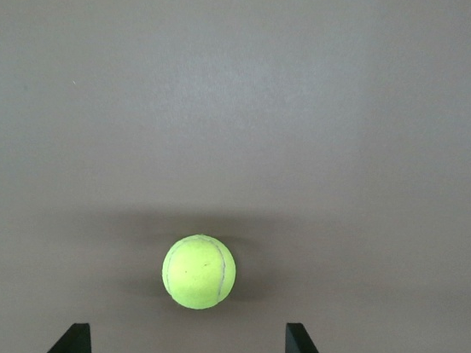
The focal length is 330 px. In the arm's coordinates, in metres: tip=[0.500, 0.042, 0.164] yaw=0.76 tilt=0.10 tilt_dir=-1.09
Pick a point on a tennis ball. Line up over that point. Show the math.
Tennis ball: at (199, 271)
Where the gripper would land: (201, 252)
Error right in the picture ≈ -0.002 m
Error up in the picture ≈ -0.014 m
Picture right, in the arm's axes = (cos(yaw), sin(yaw)) = (cos(0.76), sin(0.76)) = (0.725, 0.689)
Picture up, in the arm's axes = (-sin(yaw), cos(yaw)) = (-0.689, 0.725)
Move = error right × picture right + error up × picture up = -0.002 × (0.725, 0.689) + (-0.014) × (-0.689, 0.725) = (0.008, -0.012) m
New position = tip + move = (0.500, 0.042) + (0.008, -0.012) = (0.508, 0.030) m
Length of the move = √(0.008² + (-0.012)²) = 0.014 m
Already lined up (within 0.02 m)? 0.014 < 0.02, so yes
